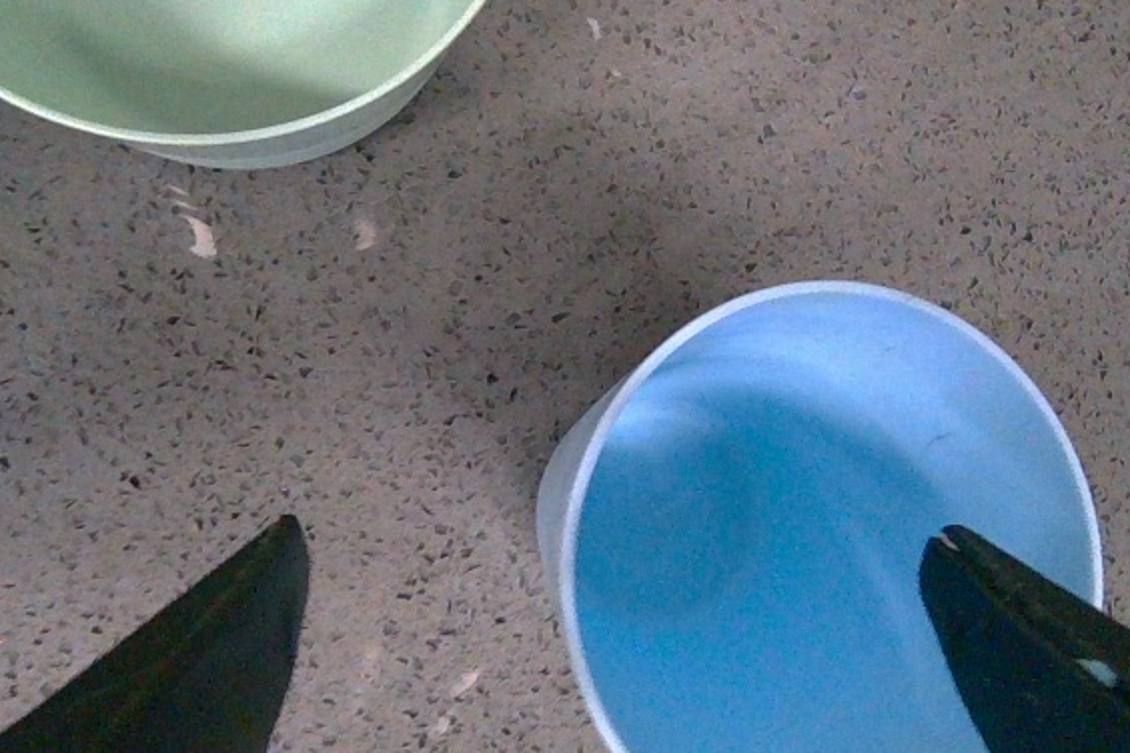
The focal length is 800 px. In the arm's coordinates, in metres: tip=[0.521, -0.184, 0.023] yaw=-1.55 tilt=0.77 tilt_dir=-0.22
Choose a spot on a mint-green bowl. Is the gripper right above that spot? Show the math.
Mint-green bowl: pixel (199, 11)
Going straight down, the gripper lands at: (489, 551)
Error right in the picture ≈ -0.073 m
Error up in the picture ≈ 0.117 m
Picture right, in the arm's axes = (cos(yaw), sin(yaw)) = (cos(-1.55), sin(-1.55)) = (0.021, -1.000)
Picture up, in the arm's axes = (-sin(yaw), cos(yaw)) = (1.000, 0.021)
Move = error right × picture right + error up × picture up = -0.073 × (0.021, -1.000) + 0.117 × (1.000, 0.021) = (0.115, 0.075) m
Target = tip + move = (0.521, -0.184) + (0.115, 0.075) = (0.636, -0.109) m
Distance to move = √(0.115² + 0.075²) = 0.137 m
Lined up (within 0.02 m)? 0.137 ≥ 0.02, so no
